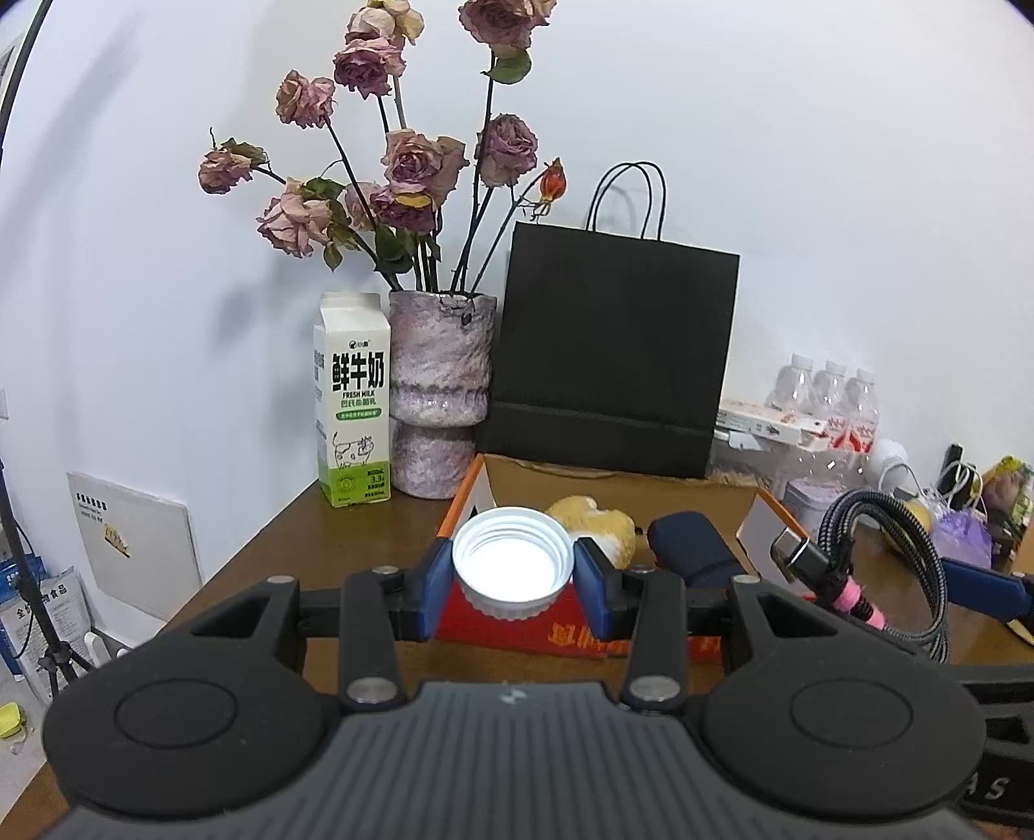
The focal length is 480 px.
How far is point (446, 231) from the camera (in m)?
0.594
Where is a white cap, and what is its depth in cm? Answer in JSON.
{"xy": [511, 555], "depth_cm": 14.5}
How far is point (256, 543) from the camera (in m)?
0.421
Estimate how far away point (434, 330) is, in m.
0.498
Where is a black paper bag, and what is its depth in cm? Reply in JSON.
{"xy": [612, 348], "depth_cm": 50.8}
